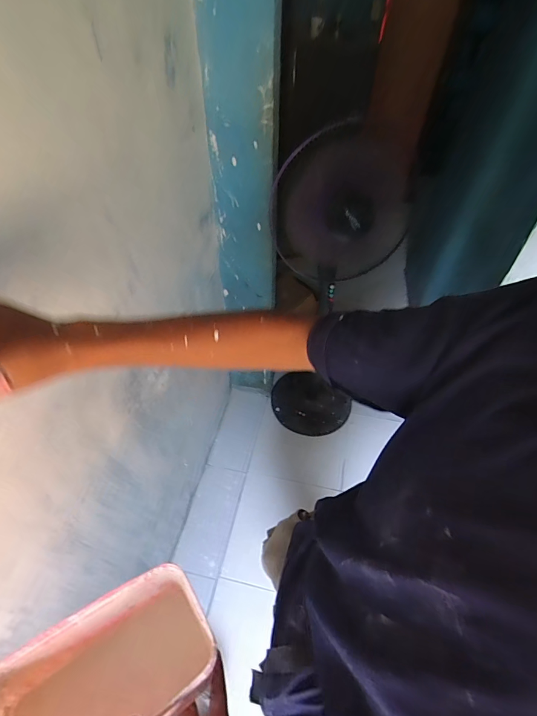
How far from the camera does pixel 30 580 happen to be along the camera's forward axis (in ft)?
2.032

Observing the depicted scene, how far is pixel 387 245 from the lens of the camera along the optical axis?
1087mm

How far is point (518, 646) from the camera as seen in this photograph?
17.5 cm

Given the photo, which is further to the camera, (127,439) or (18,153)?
(127,439)

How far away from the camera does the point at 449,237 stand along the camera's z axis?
49.42 inches

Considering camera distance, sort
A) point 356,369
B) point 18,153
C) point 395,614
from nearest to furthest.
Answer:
1. point 395,614
2. point 356,369
3. point 18,153

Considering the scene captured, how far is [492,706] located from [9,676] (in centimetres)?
38.9

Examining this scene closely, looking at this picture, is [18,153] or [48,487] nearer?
[18,153]

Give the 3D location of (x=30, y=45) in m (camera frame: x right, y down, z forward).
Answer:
(-0.306, -0.402, 0.462)

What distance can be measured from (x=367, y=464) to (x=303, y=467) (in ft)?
0.958

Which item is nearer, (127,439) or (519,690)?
(519,690)

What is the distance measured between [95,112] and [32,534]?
28.06 inches

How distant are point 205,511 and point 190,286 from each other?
36.03 inches

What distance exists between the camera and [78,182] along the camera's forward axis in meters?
0.577

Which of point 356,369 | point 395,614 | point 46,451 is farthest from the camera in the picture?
point 46,451

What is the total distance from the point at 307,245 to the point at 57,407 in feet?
2.577

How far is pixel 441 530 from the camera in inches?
9.20

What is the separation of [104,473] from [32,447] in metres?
0.263

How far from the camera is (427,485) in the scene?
0.263 m

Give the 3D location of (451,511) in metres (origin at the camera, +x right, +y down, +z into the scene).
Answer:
(0.119, 0.100, 0.234)

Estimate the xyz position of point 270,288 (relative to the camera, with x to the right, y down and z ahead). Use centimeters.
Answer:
(0.6, -26.0, 133.6)

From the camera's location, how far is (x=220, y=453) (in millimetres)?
1583

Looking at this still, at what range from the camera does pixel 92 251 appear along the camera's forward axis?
0.619 metres
